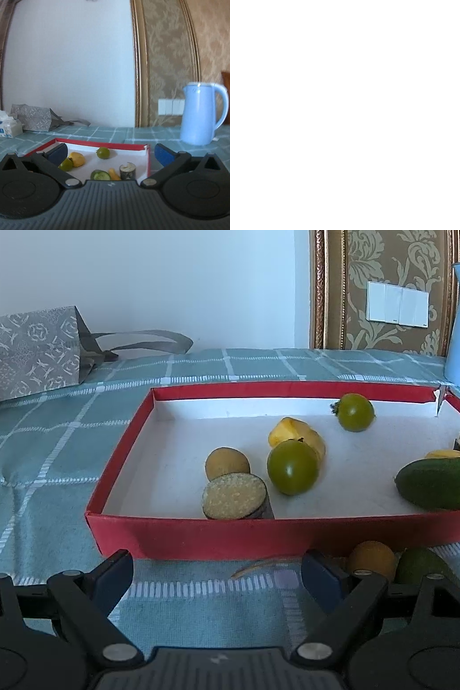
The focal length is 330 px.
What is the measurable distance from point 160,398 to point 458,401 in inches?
12.32

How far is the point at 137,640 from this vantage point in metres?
0.135

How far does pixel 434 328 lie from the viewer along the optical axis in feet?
2.175

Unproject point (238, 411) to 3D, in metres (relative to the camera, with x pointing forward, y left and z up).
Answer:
(0.325, -0.009, 0.048)

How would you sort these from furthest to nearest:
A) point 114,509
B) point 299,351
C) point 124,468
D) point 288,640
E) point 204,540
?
point 299,351
point 124,468
point 114,509
point 204,540
point 288,640

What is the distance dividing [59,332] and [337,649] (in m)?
0.486

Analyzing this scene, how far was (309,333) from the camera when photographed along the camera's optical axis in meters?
0.655

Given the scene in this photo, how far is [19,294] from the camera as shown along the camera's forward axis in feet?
1.952

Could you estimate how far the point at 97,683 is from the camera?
0.159 feet

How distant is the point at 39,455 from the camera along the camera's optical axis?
0.921 feet

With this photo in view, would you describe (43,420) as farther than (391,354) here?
No

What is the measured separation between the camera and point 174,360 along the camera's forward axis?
0.521 m

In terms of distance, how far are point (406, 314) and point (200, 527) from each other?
0.746 m

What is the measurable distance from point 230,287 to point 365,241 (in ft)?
1.053

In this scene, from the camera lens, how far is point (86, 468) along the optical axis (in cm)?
26.1

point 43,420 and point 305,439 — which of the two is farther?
point 43,420

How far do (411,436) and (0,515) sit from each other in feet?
1.201

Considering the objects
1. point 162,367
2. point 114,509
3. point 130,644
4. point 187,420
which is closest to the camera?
point 130,644

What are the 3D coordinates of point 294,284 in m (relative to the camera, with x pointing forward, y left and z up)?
(0.677, -0.149, 0.402)

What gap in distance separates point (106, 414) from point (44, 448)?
8.4 centimetres

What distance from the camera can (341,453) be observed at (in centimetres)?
26.4

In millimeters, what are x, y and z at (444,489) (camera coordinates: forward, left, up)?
(177, -135, -17)

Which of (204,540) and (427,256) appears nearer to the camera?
(204,540)
